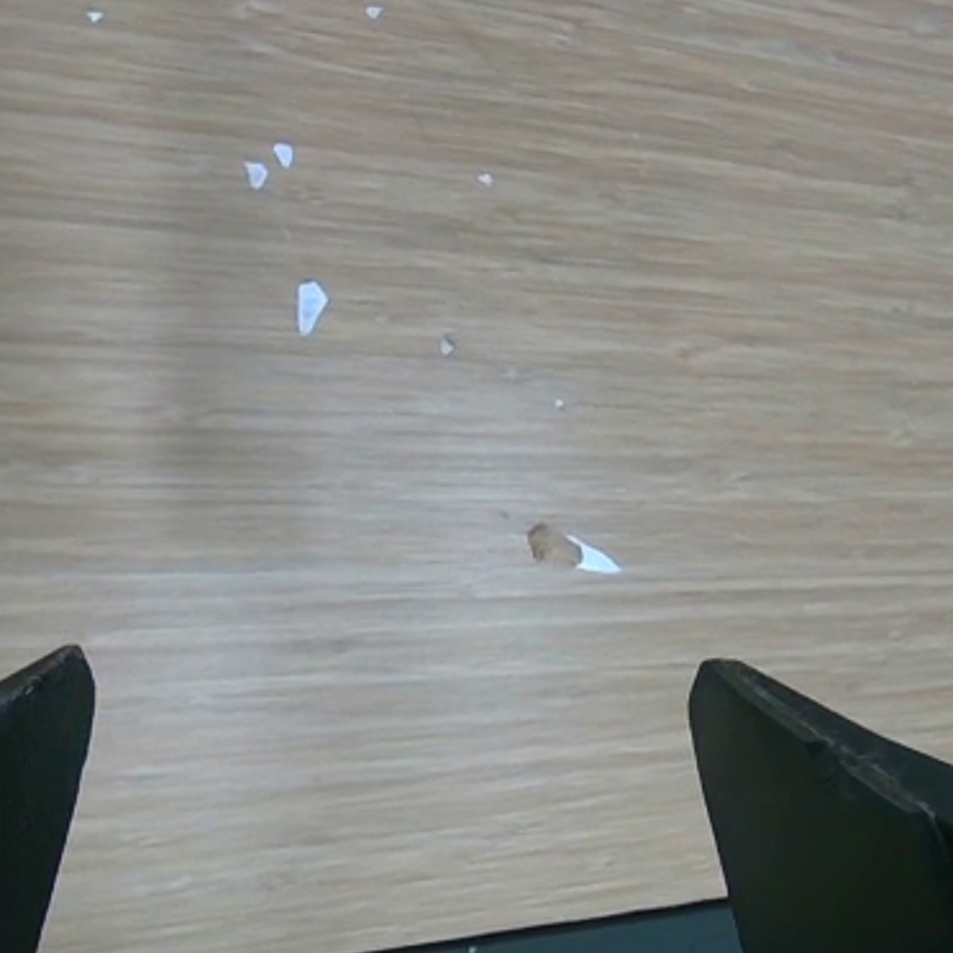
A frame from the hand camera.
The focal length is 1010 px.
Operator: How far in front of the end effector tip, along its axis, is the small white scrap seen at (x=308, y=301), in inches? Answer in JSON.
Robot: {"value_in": 7.0}
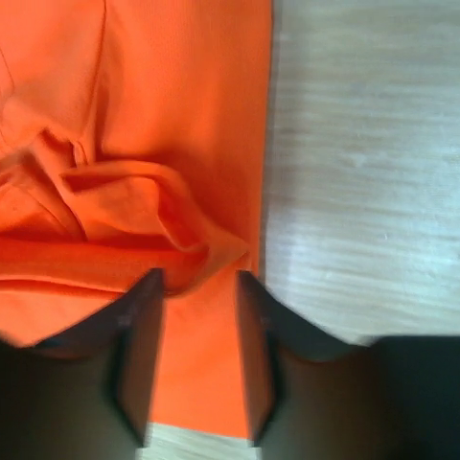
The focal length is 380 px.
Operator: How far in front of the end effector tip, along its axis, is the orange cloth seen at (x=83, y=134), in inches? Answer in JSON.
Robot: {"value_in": 2.2}
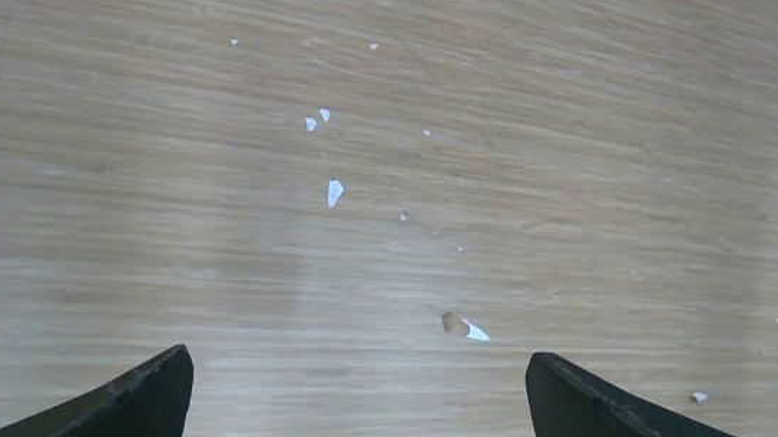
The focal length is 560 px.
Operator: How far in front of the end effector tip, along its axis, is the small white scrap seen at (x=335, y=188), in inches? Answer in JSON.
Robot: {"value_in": 7.1}
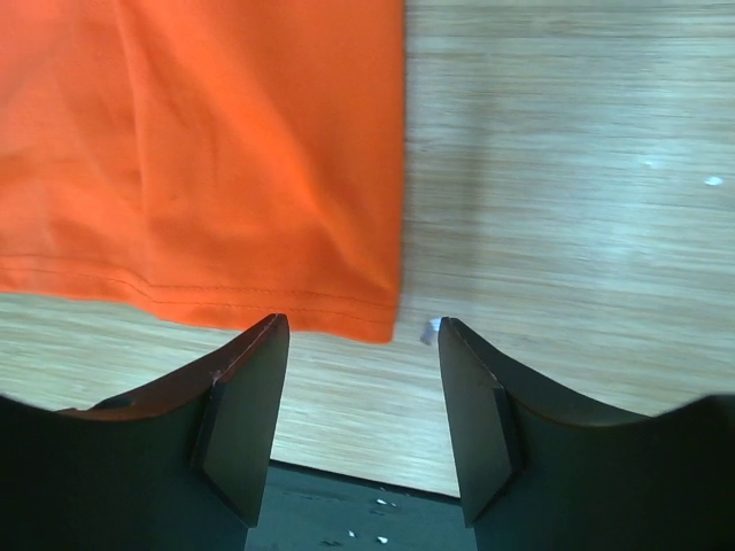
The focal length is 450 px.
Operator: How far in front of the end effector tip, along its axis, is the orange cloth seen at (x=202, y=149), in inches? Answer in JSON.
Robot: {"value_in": 2.3}
